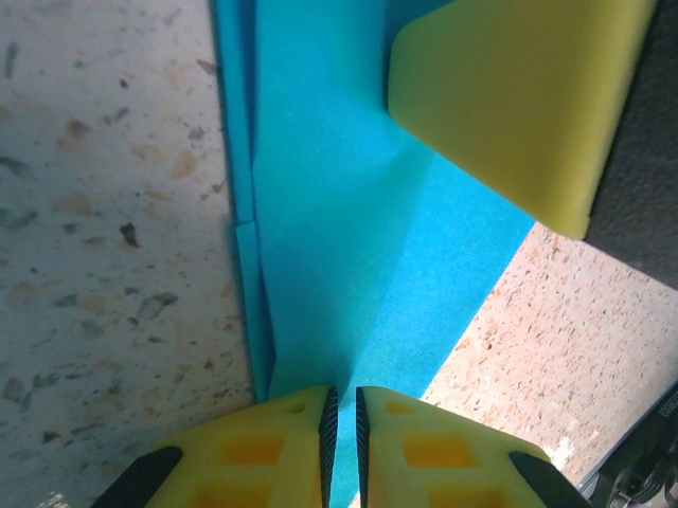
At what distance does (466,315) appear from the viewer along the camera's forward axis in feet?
0.375

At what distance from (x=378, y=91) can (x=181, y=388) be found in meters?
0.062

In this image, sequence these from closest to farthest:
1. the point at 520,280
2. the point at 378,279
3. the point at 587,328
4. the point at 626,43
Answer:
the point at 626,43
the point at 378,279
the point at 520,280
the point at 587,328

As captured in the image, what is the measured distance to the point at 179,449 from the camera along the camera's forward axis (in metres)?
0.064

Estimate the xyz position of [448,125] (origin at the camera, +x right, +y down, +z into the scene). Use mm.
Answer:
(17, -20, 63)

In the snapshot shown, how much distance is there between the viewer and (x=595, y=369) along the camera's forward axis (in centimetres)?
20.0

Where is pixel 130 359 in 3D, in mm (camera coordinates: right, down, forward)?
(-32, 16, 64)

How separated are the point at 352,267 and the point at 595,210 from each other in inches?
1.78

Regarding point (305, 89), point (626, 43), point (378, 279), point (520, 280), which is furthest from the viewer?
point (520, 280)

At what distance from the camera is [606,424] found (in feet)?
0.816

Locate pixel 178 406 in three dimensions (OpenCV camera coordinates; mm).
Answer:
(-28, 27, 72)

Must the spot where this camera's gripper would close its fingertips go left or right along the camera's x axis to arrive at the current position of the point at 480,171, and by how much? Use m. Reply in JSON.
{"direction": "right", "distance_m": 0.019}

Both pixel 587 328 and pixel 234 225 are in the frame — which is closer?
pixel 234 225

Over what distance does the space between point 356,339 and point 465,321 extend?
0.039 m

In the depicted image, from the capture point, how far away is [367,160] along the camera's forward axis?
77 mm

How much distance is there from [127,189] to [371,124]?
4.2 centimetres

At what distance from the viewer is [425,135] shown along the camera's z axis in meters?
0.067

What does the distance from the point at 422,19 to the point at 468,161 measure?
0.077 feet

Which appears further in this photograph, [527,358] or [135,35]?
[527,358]

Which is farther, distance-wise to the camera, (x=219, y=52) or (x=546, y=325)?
(x=546, y=325)

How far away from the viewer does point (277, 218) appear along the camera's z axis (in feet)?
0.230

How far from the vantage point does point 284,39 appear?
0.060 metres

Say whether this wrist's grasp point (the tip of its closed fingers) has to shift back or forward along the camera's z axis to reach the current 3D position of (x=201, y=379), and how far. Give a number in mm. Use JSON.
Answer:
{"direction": "back", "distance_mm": 21}

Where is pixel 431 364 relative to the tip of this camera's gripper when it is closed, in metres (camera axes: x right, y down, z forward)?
(0.024, -0.004, 0.019)

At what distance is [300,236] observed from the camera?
74 mm

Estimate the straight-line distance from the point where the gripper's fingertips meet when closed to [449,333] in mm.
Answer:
37
